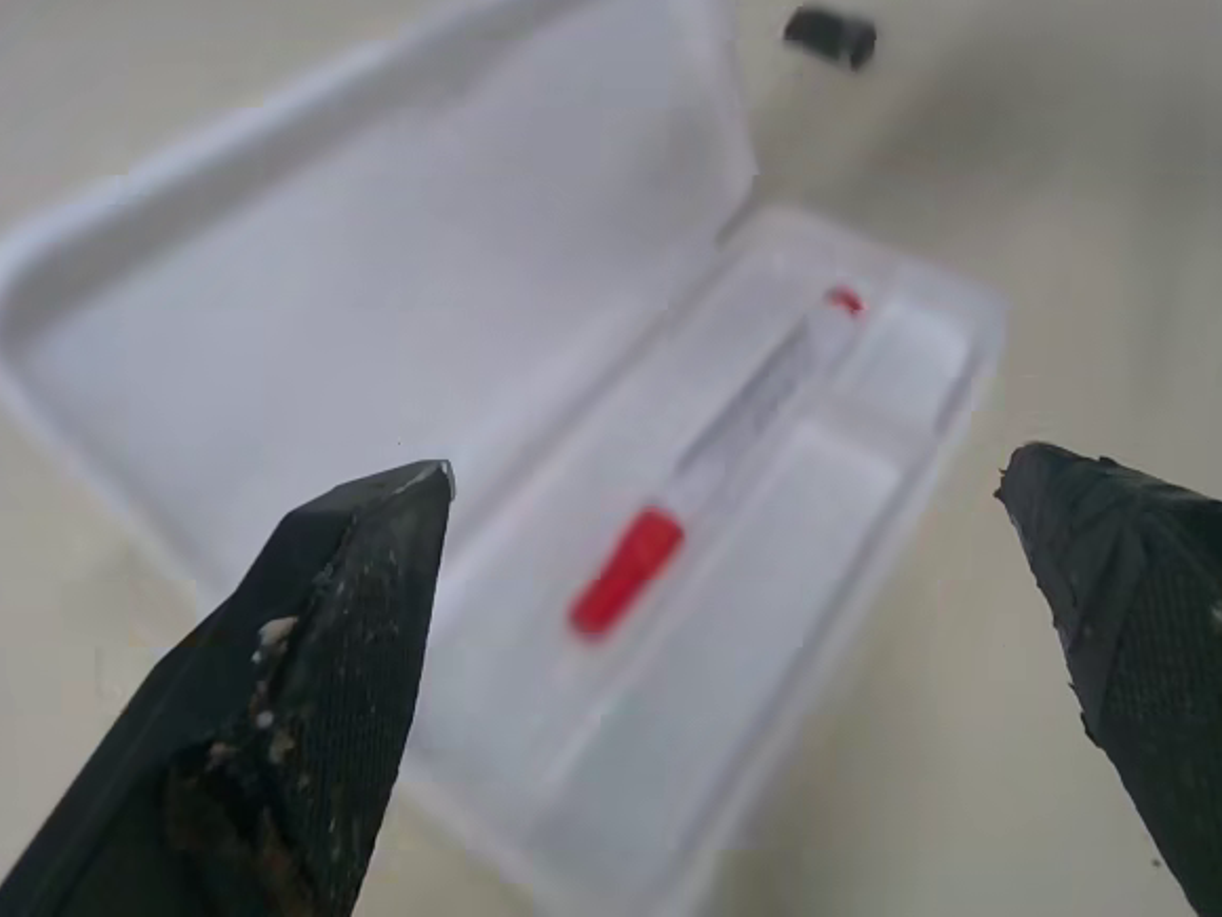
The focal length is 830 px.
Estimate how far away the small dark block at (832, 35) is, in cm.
37.4
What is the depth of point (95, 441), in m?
0.131
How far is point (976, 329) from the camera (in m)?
0.250
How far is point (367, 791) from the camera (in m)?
0.074
